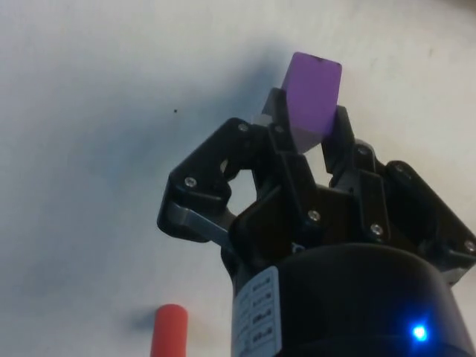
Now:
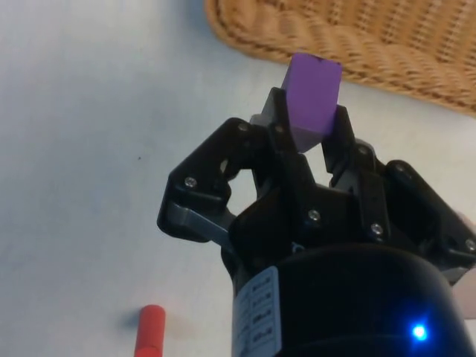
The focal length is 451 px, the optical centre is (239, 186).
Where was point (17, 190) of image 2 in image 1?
[3, 143]
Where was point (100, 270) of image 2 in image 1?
[108, 258]
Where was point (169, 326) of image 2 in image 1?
[189, 333]
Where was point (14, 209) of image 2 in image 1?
out of view
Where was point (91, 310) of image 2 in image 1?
[92, 307]
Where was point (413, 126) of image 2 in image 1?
out of view
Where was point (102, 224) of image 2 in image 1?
[116, 199]
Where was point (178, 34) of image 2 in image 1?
out of view
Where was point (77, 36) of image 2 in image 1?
out of view
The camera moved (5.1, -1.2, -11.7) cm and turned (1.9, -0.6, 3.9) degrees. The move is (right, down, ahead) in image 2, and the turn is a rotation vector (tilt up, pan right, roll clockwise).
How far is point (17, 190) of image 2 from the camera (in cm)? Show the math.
Match in image 1: (3, 143)
Lens distortion: small
Without the rotation = (3, 143) rotated by (-1.9, 0.6, -3.9) degrees = (8, 174)
Parallax in y = 174 - 190 = -16 px
Pixels from centre = 174 - 186 = -12 px
Depth = (focal length × move down - pixels from centre × move ahead) / parallax = (451 × (-1.2) - (-12) × (-11.7)) / (-16) = (-541.2 - 140.4) / (-16) = -681.6 / (-16) = 42.6 cm
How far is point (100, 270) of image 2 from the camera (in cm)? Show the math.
Match in image 1: (108, 258)
Lens distortion: small
Without the rotation = (108, 258) rotated by (-1.9, 0.6, -3.9) degrees = (118, 282)
Parallax in x = 118 - 100 = 18 px
Pixels from centre = 118 - 239 = -121 px
Depth = (focal length × move right - pixels from centre × move ahead) / parallax = (451 × 5.1 - (-121) × (-11.7)) / 18 = (2300.1 - 1415.7) / 18 = 884.4 / 18 = 49.1 cm
